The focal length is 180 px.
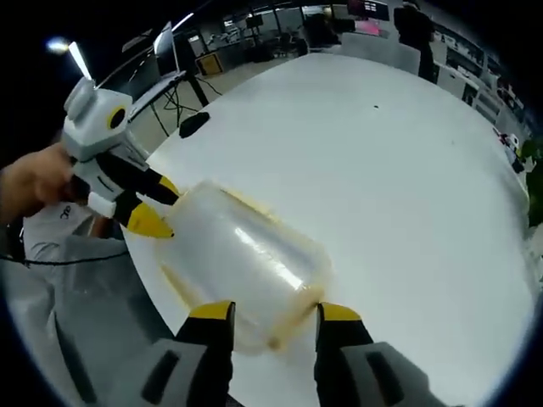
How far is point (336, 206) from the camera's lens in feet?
0.73

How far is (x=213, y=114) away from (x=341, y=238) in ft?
1.60

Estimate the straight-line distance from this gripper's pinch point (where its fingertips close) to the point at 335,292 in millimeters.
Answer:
82

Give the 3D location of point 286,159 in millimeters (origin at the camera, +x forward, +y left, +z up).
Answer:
(283, -22, 93)

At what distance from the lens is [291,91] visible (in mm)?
410

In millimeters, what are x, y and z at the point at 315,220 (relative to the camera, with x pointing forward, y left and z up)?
(223, -54, -6)

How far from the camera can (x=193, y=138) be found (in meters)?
0.40

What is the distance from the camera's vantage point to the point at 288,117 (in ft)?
1.13

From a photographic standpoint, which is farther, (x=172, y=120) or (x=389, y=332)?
(x=172, y=120)

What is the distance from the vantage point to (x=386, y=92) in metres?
0.34

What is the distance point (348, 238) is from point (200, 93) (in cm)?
89.0

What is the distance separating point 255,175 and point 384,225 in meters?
0.20

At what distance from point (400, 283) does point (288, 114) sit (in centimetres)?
37.7

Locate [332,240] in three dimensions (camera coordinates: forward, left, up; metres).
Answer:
(0.206, -0.071, -0.029)

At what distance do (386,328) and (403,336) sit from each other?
0.094 feet

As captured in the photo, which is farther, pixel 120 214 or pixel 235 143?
pixel 235 143

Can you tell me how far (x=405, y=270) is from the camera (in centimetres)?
16.3

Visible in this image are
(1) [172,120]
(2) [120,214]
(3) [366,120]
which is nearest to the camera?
(2) [120,214]

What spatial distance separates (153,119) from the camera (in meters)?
2.67

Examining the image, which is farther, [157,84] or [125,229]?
[157,84]

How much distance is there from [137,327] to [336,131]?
0.49 m

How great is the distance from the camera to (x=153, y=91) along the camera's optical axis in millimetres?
461

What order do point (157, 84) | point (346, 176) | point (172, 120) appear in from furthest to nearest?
point (172, 120) → point (157, 84) → point (346, 176)

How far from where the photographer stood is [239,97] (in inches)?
18.42

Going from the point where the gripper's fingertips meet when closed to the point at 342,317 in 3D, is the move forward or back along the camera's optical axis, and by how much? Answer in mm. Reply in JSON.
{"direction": "back", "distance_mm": 48}

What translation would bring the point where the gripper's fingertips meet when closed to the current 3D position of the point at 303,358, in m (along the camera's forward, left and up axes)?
(0.022, -0.022, -0.101)

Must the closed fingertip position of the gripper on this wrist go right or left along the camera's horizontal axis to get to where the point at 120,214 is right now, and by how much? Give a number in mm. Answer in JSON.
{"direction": "left", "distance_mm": 149}
